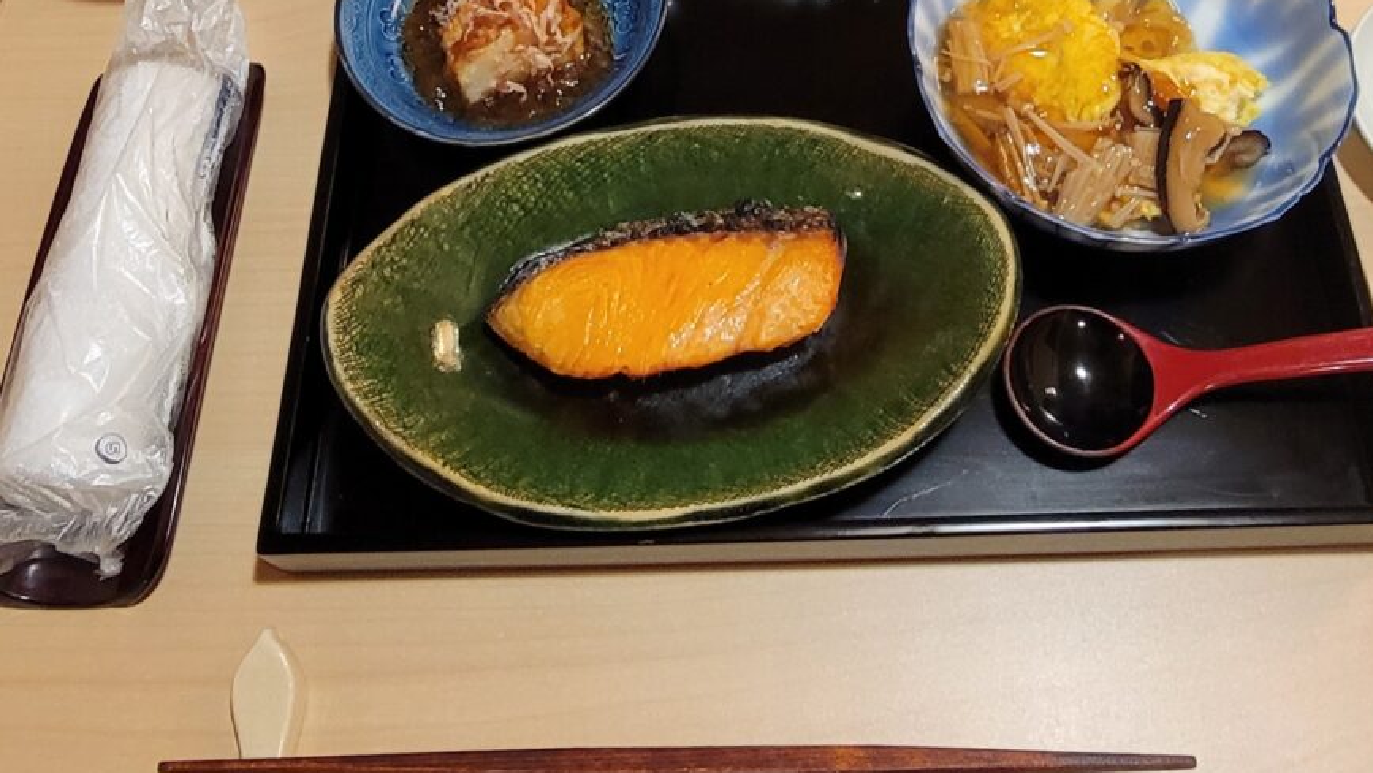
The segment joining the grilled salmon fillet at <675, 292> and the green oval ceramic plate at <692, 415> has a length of 31 mm.
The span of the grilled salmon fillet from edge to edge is 37 mm.
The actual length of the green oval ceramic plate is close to 170 mm.
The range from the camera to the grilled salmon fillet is 428 mm.
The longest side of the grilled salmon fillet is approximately 88 mm.
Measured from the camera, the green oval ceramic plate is 425 mm away.
